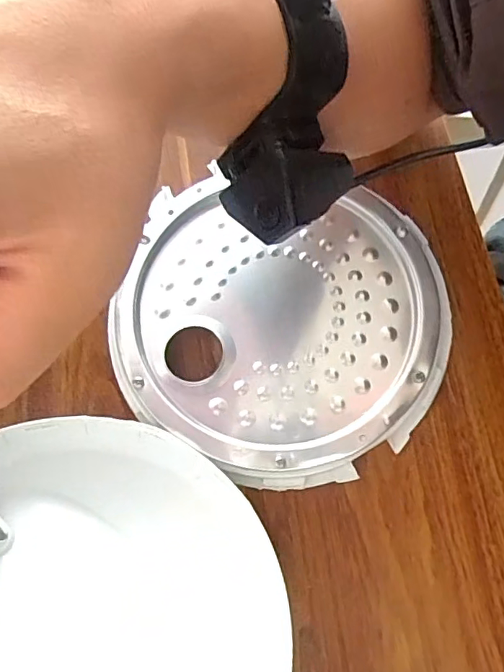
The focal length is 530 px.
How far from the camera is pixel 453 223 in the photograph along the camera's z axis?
33.7 cm

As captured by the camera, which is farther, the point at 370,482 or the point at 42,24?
the point at 370,482

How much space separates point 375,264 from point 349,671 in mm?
220

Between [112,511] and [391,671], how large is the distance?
6.52 inches

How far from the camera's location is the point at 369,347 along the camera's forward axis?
298 millimetres

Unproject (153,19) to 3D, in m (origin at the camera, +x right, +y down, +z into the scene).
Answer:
(-0.026, -0.083, 0.140)

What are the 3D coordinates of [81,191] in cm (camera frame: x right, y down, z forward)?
(-3.8, -3.2, 11.7)

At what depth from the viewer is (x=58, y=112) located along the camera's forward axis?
0.392 ft

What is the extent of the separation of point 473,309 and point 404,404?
8.0 cm

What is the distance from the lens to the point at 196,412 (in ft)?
0.94

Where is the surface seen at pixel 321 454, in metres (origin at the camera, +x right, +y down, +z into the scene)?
(0.037, 0.063, 0.279)

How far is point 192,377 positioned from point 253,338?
0.137ft

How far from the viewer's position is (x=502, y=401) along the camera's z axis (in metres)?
0.30

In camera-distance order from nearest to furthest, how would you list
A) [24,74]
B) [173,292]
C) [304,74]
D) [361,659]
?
[24,74] → [304,74] → [361,659] → [173,292]

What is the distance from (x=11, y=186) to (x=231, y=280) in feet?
0.70

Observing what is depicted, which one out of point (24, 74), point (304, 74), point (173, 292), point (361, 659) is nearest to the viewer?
point (24, 74)

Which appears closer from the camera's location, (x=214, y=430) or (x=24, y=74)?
(x=24, y=74)

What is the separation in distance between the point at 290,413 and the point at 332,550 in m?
0.08

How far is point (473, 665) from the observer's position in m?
0.26

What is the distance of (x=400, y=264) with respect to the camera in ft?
1.02

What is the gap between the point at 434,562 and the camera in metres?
0.28

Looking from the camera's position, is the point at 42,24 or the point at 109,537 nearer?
the point at 42,24

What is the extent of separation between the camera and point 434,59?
27.4cm
